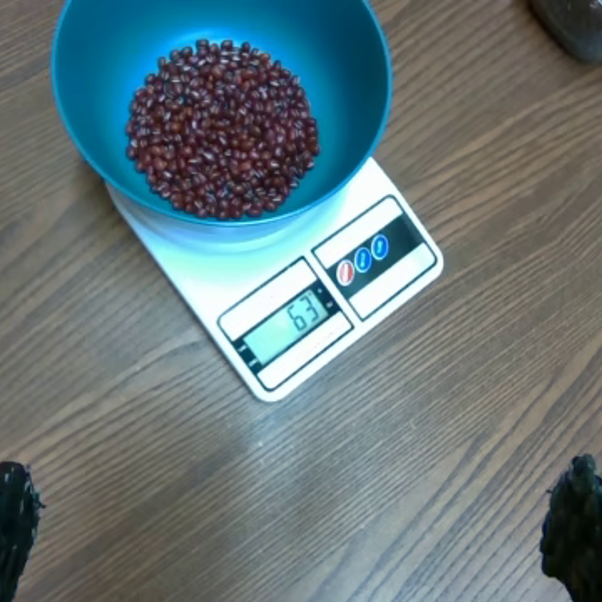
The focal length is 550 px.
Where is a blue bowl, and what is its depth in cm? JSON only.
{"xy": [219, 101], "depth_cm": 31.8}
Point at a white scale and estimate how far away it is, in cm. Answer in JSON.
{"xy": [316, 301], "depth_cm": 33.4}
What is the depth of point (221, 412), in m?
0.331
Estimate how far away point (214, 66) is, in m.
0.323
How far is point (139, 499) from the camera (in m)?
0.315
